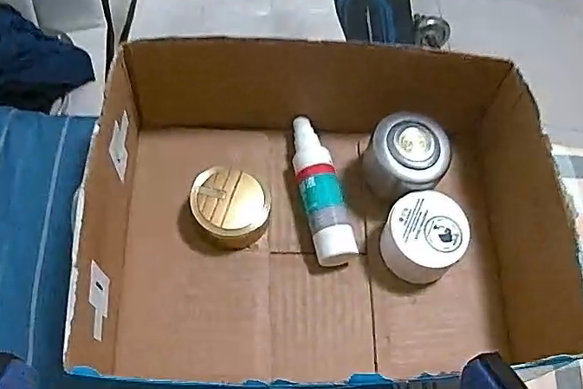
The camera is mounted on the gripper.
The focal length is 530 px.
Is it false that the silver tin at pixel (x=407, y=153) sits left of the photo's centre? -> yes
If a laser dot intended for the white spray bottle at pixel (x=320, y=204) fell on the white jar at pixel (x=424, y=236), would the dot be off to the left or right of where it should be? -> right
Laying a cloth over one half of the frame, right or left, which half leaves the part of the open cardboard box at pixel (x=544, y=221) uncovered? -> left
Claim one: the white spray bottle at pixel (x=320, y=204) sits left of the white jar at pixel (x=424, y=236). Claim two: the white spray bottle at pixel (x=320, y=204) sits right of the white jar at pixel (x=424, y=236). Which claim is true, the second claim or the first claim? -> the first claim
